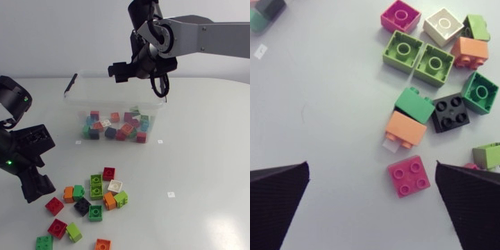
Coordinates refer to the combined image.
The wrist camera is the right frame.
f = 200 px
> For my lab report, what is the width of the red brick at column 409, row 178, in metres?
about 0.031 m
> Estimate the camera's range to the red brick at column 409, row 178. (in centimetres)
about 17.7 cm
